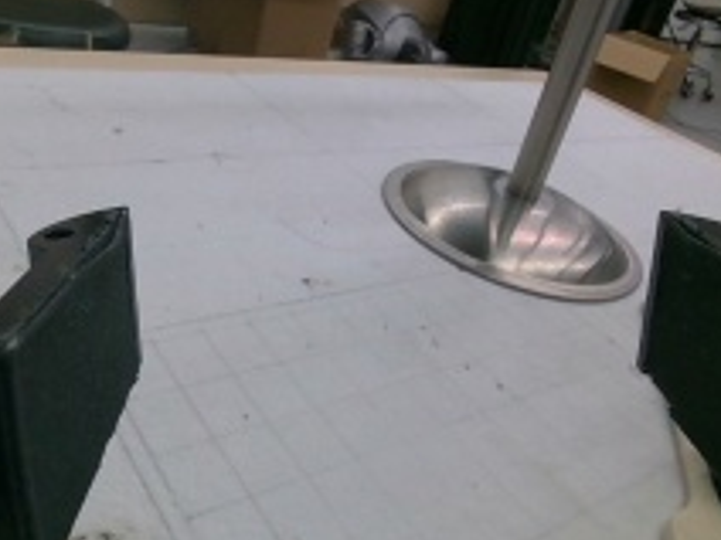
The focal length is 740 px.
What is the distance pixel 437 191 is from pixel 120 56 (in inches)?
9.57

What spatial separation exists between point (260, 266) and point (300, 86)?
25.6 centimetres

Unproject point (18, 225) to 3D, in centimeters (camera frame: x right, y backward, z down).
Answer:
(-14.0, -29.5, -1.8)

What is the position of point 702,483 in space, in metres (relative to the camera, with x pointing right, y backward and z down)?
(0.122, -0.276, 0.076)

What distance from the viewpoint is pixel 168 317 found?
0.895ft

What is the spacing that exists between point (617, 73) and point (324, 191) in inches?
111.60

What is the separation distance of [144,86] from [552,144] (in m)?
0.253

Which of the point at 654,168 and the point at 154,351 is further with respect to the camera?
the point at 654,168

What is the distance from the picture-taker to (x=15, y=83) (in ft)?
1.352

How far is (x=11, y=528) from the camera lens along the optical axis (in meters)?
0.068

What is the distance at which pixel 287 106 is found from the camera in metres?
0.493

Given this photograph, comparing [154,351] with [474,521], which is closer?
[474,521]

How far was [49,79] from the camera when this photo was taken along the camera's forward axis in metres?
0.429

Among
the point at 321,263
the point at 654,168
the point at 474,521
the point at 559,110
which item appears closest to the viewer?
the point at 474,521

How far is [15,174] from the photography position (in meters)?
0.327

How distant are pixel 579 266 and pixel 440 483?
0.626 feet

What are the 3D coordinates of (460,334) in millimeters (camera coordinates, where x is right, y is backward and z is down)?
(42, -316, 27)

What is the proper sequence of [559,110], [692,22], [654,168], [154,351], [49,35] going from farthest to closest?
[692,22] > [49,35] > [654,168] > [559,110] > [154,351]

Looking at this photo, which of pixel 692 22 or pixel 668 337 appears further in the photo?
pixel 692 22

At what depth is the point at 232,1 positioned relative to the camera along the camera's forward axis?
2395 mm

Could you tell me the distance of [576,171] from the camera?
534 mm

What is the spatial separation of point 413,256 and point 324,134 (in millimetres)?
142

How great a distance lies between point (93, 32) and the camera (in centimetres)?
116.7
